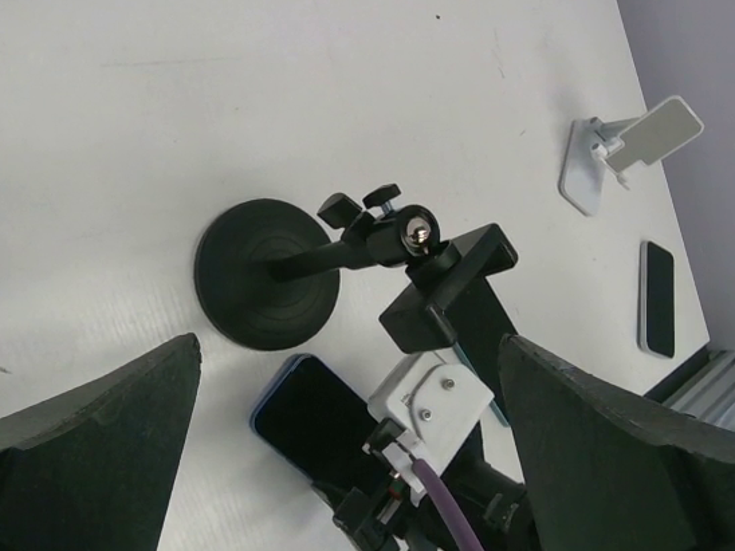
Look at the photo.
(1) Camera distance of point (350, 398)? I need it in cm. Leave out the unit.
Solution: 40.9
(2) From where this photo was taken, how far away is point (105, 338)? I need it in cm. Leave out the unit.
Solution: 32.5
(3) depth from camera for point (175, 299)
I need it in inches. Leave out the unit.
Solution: 13.8
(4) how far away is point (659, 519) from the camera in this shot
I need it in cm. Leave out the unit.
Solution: 7.1
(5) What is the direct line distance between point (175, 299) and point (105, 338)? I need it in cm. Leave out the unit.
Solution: 5.0
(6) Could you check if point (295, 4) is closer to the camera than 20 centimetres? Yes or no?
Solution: No
